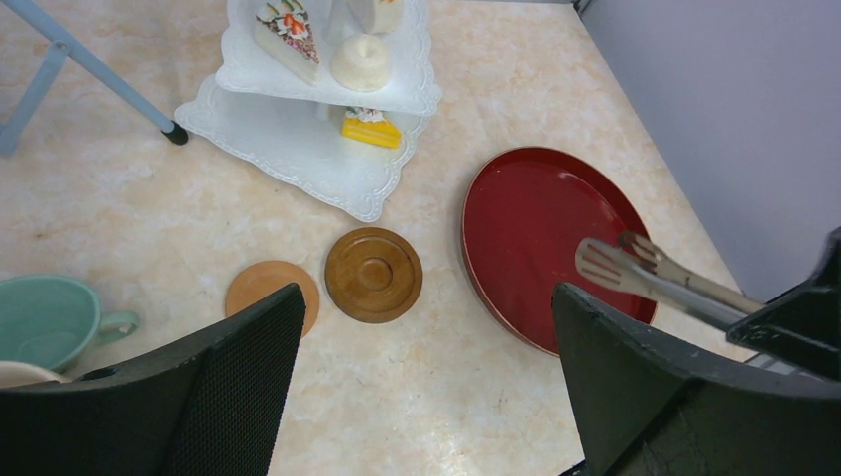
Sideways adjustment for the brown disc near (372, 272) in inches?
2.4 to the left
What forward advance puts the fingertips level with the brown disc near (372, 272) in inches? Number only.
7.8
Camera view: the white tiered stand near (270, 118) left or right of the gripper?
left
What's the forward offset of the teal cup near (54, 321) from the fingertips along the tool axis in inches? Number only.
3.6
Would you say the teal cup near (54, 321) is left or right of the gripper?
left
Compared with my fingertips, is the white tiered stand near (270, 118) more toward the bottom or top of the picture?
top
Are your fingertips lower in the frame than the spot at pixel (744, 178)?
yes
